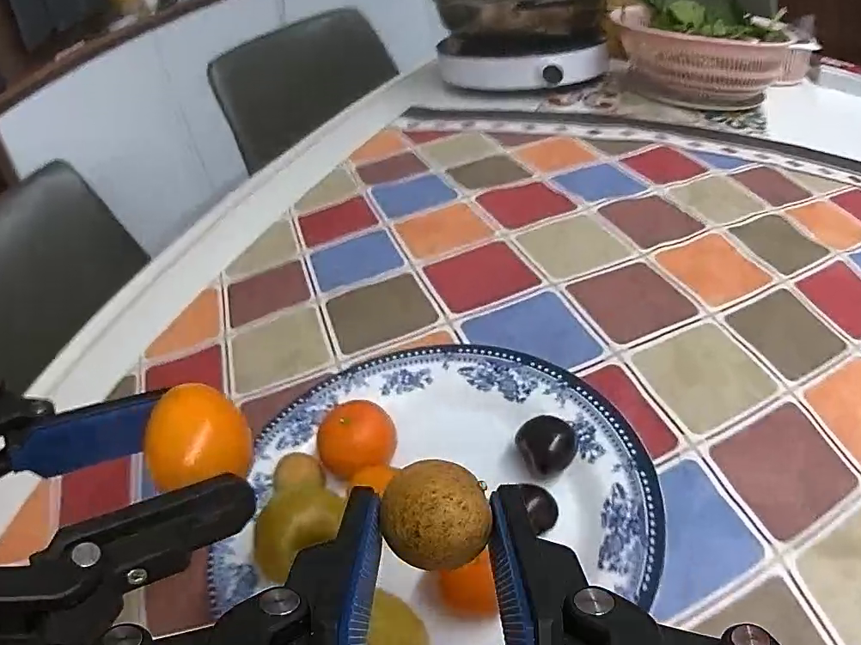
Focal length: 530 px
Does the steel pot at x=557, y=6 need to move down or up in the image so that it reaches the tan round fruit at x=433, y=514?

down

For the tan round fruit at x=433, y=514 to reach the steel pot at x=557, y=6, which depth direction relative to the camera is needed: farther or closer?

farther

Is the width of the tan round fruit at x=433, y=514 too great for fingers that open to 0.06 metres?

No

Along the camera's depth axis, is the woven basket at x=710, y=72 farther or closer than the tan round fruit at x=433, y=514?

farther

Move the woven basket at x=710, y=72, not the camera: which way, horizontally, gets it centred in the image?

left

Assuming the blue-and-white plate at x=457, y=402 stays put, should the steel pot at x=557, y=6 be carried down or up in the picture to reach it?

down

